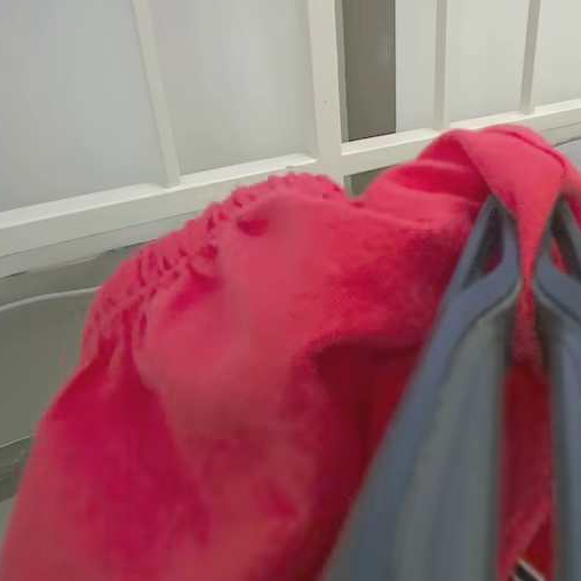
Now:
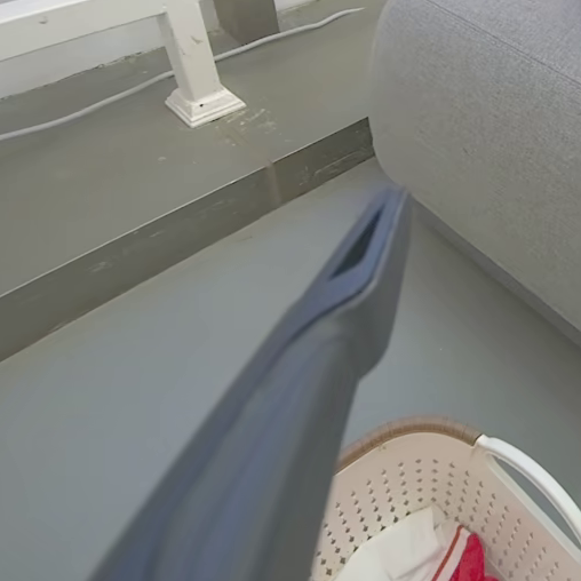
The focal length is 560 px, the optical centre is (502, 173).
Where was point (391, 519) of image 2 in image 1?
out of view
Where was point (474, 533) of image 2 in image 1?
out of view
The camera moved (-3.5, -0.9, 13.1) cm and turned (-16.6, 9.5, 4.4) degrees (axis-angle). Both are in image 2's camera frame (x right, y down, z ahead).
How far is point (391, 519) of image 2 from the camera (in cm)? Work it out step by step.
Same point in image 1: out of view, so can't triangulate
Estimated depth ≈ 43.3 cm
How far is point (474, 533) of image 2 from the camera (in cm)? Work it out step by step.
Same point in image 1: out of view, so can't triangulate
Estimated depth ≈ 44.1 cm
